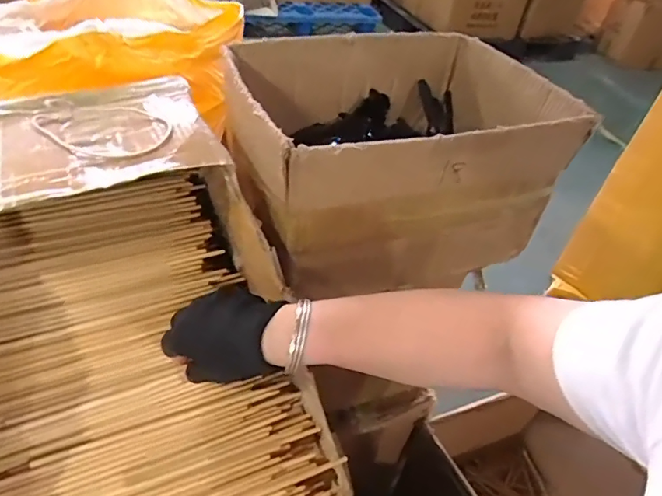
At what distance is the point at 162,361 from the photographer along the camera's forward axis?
48.4cm

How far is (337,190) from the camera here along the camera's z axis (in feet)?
1.60

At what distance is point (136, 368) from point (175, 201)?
0.19m

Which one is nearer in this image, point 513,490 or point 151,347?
point 151,347

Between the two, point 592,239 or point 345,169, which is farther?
point 592,239

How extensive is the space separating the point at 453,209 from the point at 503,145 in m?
0.09

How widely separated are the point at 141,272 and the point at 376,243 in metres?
0.25

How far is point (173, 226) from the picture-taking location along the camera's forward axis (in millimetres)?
544

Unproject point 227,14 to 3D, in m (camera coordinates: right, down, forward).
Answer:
(-0.162, -0.366, 0.782)

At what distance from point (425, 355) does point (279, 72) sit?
44.3 centimetres

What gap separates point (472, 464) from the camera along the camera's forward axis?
112.7 cm

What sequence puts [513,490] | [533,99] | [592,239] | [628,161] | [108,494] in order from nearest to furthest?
[108,494] < [533,99] < [513,490] < [628,161] < [592,239]

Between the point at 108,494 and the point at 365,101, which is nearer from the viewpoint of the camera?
the point at 108,494

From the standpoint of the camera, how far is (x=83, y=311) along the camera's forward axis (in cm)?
47.9

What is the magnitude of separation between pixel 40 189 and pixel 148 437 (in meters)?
0.24

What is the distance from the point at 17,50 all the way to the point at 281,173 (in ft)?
1.38

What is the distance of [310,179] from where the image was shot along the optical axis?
1.542 feet

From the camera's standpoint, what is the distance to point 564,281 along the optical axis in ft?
5.39

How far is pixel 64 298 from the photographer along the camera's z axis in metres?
0.48

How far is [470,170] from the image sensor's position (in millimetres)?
532

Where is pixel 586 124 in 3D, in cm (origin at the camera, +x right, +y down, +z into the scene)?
(27.9, -13.5, 56.6)

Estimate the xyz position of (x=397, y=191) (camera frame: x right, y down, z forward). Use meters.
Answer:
(0.067, -0.057, 0.512)

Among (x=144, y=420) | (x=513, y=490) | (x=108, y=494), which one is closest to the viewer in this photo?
(x=108, y=494)
